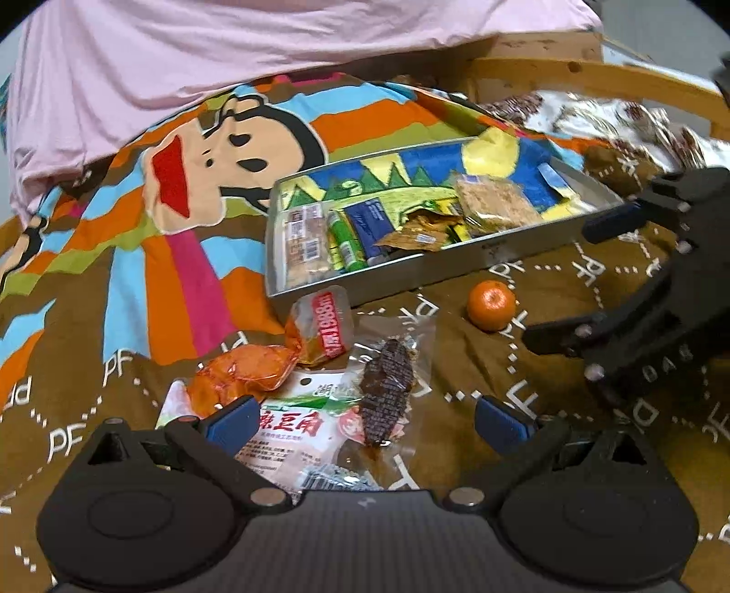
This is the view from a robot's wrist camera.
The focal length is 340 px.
The depth at the spot at <169, 518> is 1.8 in.
The distance from the spot at <537, 205> to the white packet near <292, 438> is 13.5 in.
The image puts the blanket near <82, 347> at a depth of 7.7 in.
The white packet near <292, 438> lies at roughly 6.4 in from the camera.
